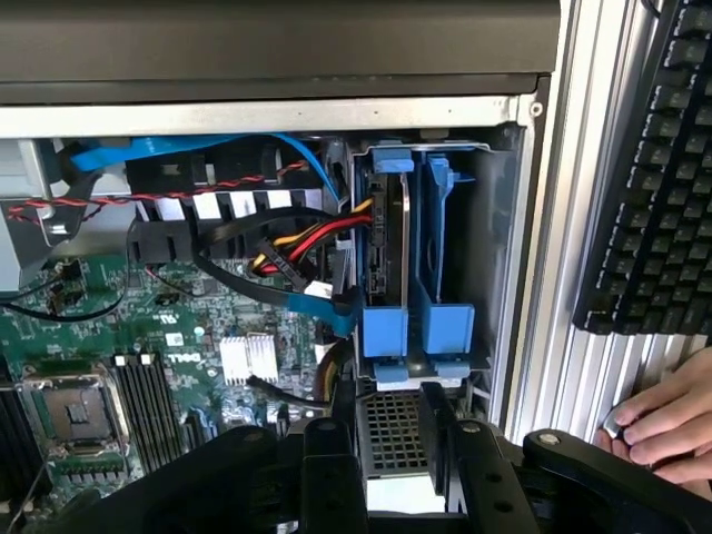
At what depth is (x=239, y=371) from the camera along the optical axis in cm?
37.1

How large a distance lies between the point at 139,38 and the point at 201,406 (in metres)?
0.319

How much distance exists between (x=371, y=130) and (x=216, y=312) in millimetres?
226

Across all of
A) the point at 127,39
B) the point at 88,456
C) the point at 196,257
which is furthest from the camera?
the point at 88,456

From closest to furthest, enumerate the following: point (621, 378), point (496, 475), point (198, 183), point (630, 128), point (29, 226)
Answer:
1. point (496, 475)
2. point (198, 183)
3. point (29, 226)
4. point (630, 128)
5. point (621, 378)

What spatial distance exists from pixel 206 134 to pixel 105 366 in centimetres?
28.8

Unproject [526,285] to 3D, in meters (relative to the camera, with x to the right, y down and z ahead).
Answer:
(0.078, 0.006, 0.199)

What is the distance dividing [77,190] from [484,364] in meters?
0.214

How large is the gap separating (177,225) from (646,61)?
13.82 inches

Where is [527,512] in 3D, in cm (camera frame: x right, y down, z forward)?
(2.9, 4.1, 7.3)

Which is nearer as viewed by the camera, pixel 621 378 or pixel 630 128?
pixel 630 128

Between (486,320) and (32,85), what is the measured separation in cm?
21.6

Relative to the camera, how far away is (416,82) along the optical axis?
16.1 cm

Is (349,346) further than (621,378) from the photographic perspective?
No

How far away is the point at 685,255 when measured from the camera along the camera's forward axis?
353mm

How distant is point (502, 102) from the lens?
0.544 ft

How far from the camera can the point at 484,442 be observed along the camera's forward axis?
9.8 cm

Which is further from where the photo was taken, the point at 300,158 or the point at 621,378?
the point at 621,378

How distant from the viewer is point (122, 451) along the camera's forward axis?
0.399m

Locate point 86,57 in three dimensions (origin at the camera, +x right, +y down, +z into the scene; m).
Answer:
(-0.094, -0.075, 0.152)

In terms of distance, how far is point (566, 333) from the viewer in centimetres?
40.9

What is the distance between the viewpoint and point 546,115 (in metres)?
0.169

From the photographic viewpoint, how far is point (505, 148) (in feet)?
0.610
